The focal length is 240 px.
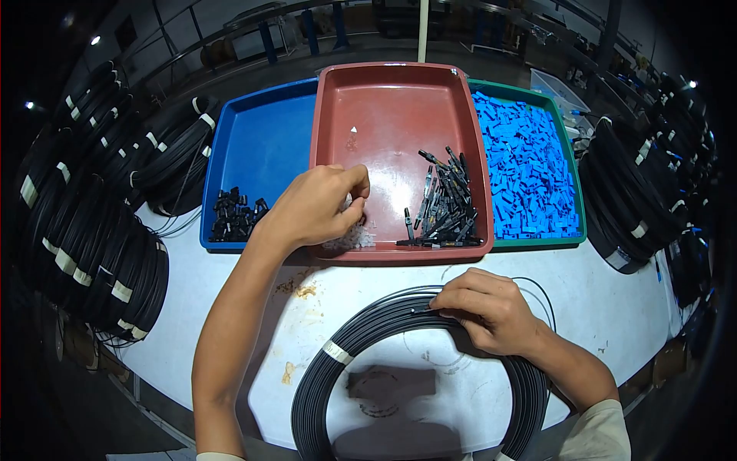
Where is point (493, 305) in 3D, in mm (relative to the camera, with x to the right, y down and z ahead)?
(114, 65, 183)

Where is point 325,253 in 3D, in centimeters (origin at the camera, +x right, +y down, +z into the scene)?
(-5.7, 2.9, 32.7)

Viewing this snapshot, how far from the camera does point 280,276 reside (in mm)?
343

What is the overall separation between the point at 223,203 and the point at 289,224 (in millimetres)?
254

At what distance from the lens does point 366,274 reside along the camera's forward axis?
13.31 inches

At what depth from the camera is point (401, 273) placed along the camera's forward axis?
1.101 feet

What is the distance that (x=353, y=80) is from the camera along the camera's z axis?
397 millimetres

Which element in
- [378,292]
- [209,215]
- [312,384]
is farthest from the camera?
[209,215]

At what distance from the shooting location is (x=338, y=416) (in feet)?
0.773

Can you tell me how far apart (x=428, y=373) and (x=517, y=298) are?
0.153 m

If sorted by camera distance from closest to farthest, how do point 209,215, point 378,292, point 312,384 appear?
1. point 312,384
2. point 378,292
3. point 209,215

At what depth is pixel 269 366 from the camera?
27.3 centimetres

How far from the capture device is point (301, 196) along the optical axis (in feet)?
0.771

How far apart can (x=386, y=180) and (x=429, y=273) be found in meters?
0.158

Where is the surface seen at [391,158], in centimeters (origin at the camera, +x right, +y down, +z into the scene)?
(4.1, -12.3, 37.7)

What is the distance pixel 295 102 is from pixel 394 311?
413 millimetres

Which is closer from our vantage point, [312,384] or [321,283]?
[312,384]

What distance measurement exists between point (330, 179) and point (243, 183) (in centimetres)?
25.2

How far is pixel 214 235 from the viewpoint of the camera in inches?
14.62

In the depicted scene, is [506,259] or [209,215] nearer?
[506,259]

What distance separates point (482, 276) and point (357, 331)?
0.148 meters

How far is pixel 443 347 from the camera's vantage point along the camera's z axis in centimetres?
27.7

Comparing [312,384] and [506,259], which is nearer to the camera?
[312,384]
